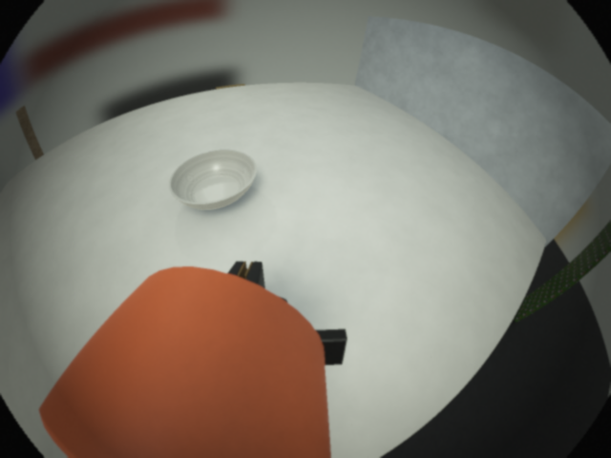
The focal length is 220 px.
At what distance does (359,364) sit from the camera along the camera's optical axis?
16.2cm

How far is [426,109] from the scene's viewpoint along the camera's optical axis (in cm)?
59.0

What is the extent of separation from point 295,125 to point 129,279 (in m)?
0.43

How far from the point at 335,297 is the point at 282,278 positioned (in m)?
0.06

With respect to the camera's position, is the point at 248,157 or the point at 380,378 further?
the point at 248,157

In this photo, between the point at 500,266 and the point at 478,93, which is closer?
the point at 500,266

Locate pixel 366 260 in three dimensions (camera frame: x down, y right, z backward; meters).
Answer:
(0.036, 0.068, -0.234)

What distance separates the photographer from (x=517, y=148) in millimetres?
346

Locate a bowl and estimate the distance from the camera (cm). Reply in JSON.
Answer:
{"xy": [213, 178], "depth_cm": 29.3}

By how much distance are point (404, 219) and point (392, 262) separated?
81 millimetres

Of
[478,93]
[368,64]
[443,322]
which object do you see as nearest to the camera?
[443,322]

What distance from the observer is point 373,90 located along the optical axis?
2.550 feet

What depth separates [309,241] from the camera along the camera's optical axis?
244 millimetres

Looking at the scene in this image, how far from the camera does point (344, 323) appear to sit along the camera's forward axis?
7.33 inches

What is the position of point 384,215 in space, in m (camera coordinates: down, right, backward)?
(-0.019, 0.109, -0.286)

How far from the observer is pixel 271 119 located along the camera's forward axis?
18.04 inches

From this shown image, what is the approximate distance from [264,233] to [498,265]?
364 mm

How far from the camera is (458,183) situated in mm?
382
